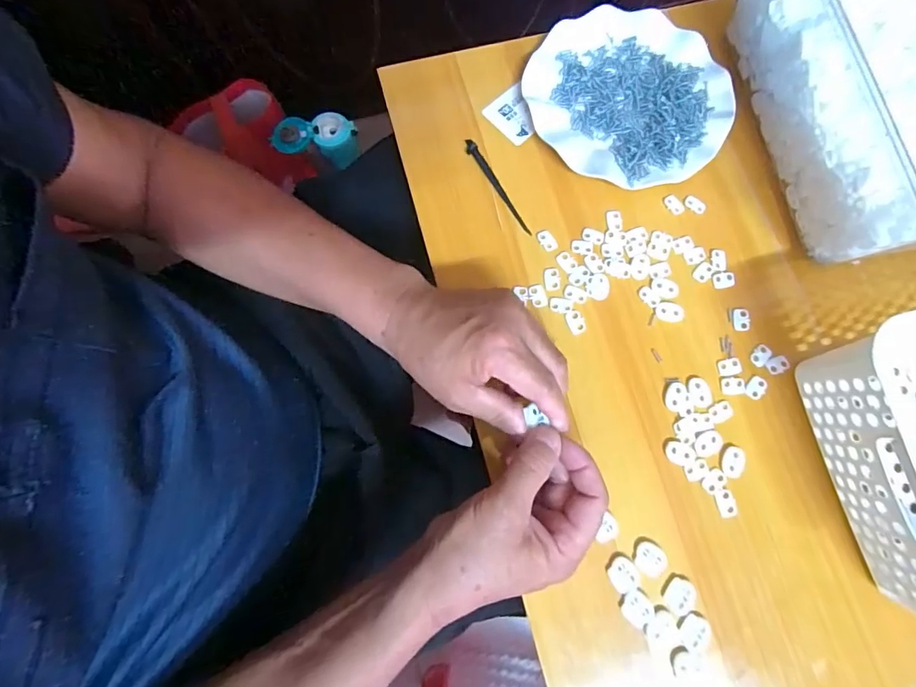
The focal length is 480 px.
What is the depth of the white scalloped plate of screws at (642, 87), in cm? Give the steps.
Edges: (521, 96), (735, 96)
Actual size ≈ 19.7 cm
Apparent size = 735 − 521 = 214 px
Depth = focal length × actual size / apparent size = 480 × 19.7 / 214 = 44.2 cm
